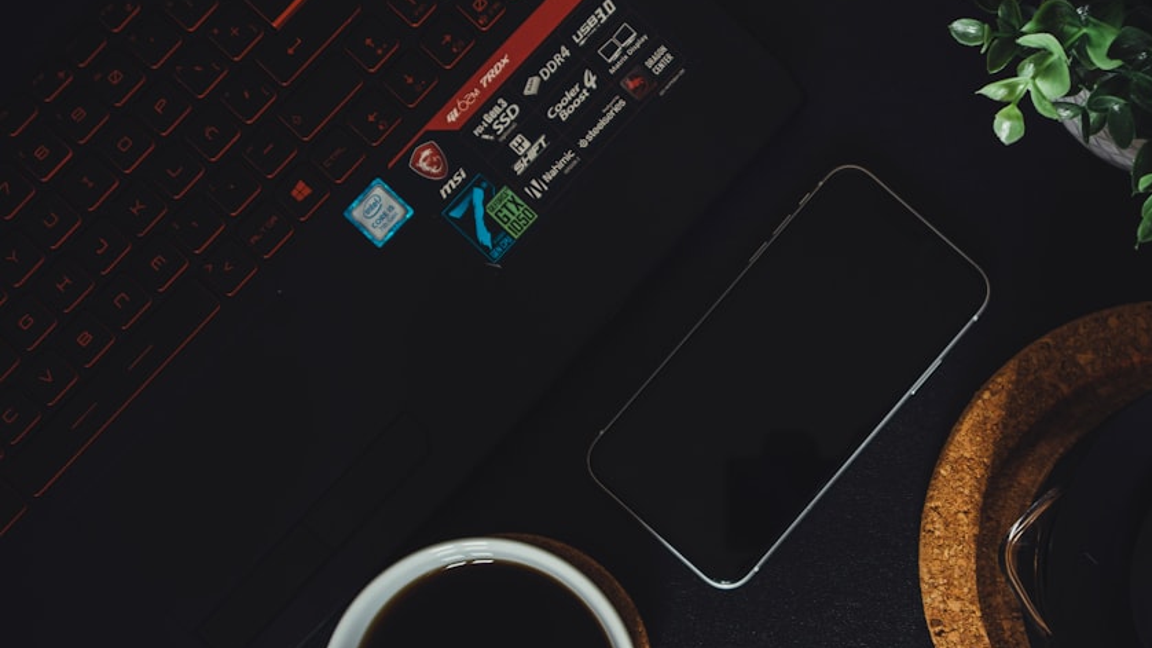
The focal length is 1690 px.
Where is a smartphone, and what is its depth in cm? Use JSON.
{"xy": [787, 376], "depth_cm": 56.7}
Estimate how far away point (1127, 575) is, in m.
0.486
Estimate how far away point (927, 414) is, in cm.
57.5
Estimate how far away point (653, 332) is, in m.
0.577
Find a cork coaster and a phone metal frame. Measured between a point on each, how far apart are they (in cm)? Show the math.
Cork coaster: pixel (1008, 489), depth ~ 55.6 cm
Phone metal frame: pixel (864, 440), depth ~ 56.6 cm
Offset across the image ~ 5.0 cm
Depth offset = 56.6 - 55.6 = 1.0 cm
Total distance = sqrt(offset across the image**2 + depth offset**2) = sqrt(5.0**2 + 1.0**2) = 5.1 cm
